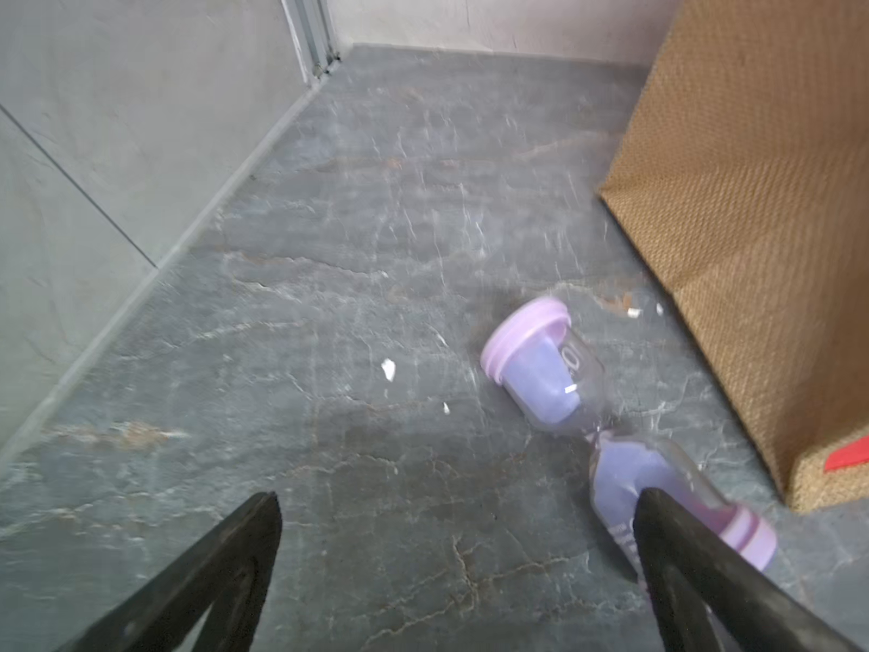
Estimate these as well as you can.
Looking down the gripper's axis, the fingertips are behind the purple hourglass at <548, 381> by 2.2 inches.
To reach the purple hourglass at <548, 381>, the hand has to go right.
